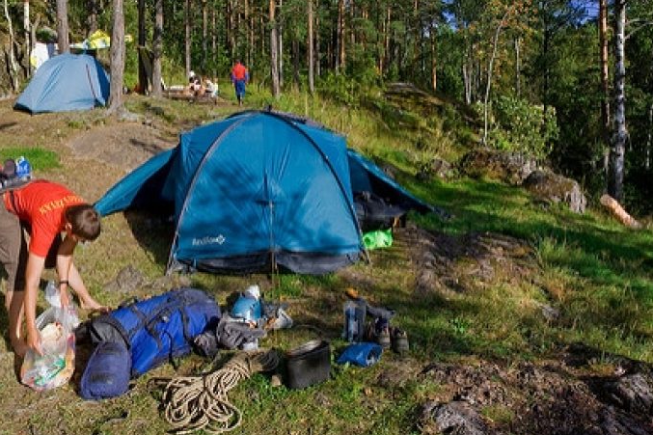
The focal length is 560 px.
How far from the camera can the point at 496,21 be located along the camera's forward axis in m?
17.5

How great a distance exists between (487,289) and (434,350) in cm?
170

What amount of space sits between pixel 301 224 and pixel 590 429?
3536 mm

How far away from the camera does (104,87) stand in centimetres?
1365

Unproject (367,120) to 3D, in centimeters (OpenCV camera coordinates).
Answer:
(120, -284, 1629)

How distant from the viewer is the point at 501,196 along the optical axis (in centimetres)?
1118

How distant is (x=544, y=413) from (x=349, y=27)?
30674 mm

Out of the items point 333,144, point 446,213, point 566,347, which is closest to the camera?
point 566,347

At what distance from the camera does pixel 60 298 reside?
13.7 feet

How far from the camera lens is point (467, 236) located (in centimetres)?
811

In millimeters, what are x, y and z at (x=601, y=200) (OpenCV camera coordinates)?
(5599, -358, 11605)

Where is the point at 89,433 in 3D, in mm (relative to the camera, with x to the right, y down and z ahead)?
(-1524, 1386, 3567)

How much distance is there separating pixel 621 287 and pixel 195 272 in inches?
194

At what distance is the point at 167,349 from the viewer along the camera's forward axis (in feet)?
14.8

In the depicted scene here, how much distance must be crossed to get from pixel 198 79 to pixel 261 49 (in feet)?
63.4

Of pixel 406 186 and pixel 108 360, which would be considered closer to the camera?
pixel 108 360

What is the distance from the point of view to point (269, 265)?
621cm

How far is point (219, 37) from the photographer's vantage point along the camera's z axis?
120 ft

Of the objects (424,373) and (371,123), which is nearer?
(424,373)

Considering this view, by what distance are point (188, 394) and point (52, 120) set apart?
10.3m

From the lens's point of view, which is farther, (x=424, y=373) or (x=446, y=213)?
(x=446, y=213)

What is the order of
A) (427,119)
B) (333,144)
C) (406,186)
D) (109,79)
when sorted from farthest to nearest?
(427,119)
(109,79)
(406,186)
(333,144)

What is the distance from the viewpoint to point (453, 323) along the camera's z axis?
5.34 m
